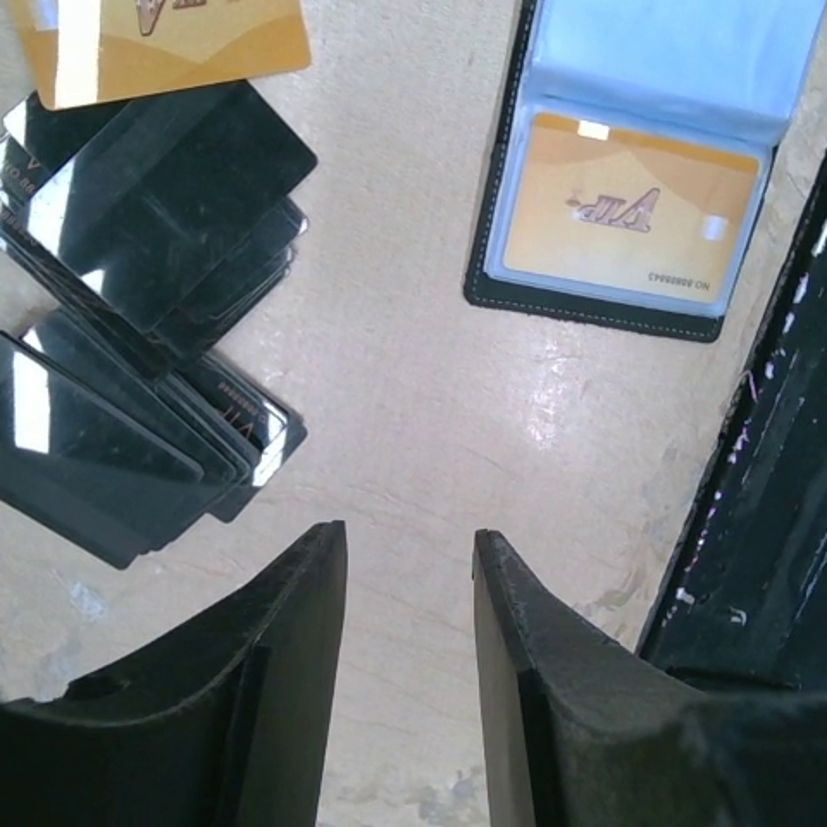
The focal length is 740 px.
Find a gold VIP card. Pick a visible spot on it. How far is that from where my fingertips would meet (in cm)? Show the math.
Where the fingertips would meet: pixel (407, 541), depth ≈ 14.8 cm
Gold VIP card: pixel (114, 50), depth ≈ 22.9 cm
Forward = object depth − fingertip depth = 22.9 − 14.8 = 8.1 cm
Right of the fingertips ≈ -9.6 cm
Down from the fingertips ≈ -13.9 cm
Distance = √(forward² + right² + down²) = √(8.1² + (-9.6)² + (-13.9)²) = 18.7 cm
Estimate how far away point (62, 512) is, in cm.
27.0
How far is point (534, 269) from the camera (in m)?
0.27
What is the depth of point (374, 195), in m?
0.26
